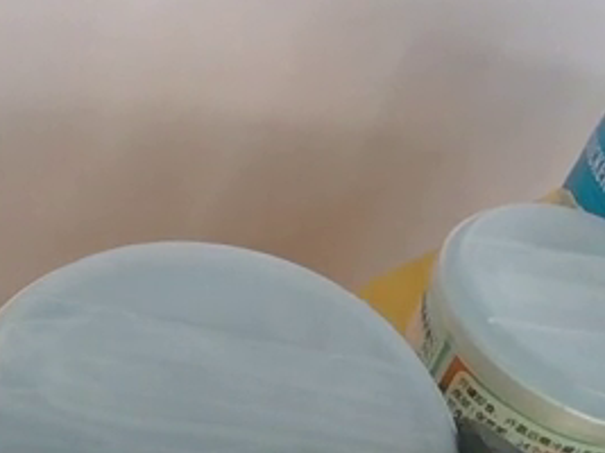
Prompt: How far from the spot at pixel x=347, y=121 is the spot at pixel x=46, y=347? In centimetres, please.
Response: 31.3

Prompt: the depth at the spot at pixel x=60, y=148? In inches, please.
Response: 16.1

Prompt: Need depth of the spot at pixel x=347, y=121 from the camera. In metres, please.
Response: 0.424

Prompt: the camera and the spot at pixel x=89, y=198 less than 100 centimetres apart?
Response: Yes.

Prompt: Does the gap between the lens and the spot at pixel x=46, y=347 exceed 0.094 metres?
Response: Yes.

